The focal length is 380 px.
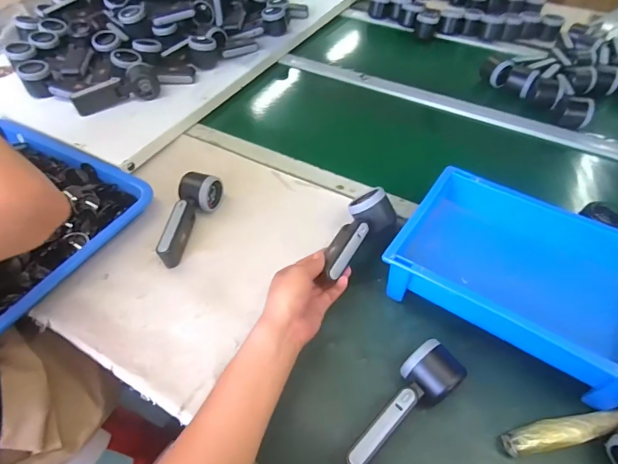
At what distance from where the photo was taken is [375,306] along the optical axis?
20.57 inches

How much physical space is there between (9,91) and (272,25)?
0.602 m

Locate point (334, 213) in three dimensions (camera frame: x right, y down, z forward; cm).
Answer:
(4.1, -2.9, 60.2)

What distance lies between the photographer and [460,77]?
114.0 centimetres

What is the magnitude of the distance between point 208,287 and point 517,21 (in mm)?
1057

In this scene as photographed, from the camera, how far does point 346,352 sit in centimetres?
48.4

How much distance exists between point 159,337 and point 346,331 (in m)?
0.251

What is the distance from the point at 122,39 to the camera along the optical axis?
87.4 cm

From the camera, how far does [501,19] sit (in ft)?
3.289

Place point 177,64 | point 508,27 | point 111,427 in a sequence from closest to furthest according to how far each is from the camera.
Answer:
point 111,427, point 177,64, point 508,27

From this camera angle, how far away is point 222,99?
0.834m

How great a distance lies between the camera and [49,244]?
553 millimetres

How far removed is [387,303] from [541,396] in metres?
0.215

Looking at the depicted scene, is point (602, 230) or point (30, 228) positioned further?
point (602, 230)

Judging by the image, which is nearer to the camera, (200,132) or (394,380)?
(394,380)

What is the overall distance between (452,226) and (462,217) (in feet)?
0.068

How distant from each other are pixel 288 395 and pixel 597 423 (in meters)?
0.343

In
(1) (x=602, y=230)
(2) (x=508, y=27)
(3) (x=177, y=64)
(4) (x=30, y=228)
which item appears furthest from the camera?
(2) (x=508, y=27)

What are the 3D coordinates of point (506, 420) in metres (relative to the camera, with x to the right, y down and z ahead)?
(0.247, 0.236, 0.462)

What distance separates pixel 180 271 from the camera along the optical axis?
0.573 metres

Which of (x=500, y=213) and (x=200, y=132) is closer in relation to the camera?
(x=500, y=213)

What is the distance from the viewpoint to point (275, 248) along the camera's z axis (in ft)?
1.924

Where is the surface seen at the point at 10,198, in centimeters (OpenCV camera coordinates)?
(-23.4, -2.6, 30.5)
